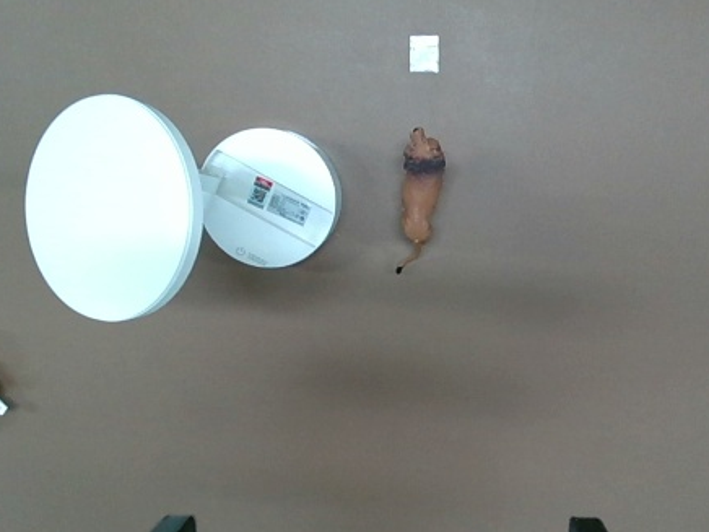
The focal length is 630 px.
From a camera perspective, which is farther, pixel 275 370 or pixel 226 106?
pixel 275 370

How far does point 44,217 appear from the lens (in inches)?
14.02

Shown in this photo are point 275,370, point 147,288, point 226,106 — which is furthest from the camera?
point 275,370

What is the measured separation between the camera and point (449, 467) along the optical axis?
1.980 ft

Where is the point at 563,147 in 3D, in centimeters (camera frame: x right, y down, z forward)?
(18.3, -10.4, 53.9)

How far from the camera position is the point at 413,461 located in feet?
1.99

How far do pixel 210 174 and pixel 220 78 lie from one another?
0.09m

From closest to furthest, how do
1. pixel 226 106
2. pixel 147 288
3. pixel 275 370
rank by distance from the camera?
pixel 147 288 < pixel 226 106 < pixel 275 370

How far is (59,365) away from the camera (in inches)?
24.62

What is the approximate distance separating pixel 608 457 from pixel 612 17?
40.4cm

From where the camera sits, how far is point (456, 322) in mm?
577

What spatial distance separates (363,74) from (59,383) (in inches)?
16.05

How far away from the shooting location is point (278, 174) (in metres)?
0.54

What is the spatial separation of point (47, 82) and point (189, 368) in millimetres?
278

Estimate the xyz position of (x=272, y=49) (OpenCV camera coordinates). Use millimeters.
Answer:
(-68, -183, 551)

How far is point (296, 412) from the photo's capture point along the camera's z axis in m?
0.61

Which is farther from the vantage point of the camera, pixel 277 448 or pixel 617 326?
pixel 277 448

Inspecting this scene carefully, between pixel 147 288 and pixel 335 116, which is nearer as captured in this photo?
pixel 147 288

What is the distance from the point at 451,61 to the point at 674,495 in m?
0.47

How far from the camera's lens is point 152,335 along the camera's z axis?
610 mm

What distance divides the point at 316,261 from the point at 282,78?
0.16 meters

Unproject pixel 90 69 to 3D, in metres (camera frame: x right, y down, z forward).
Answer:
(-0.223, -0.167, 0.571)

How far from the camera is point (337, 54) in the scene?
54.6cm
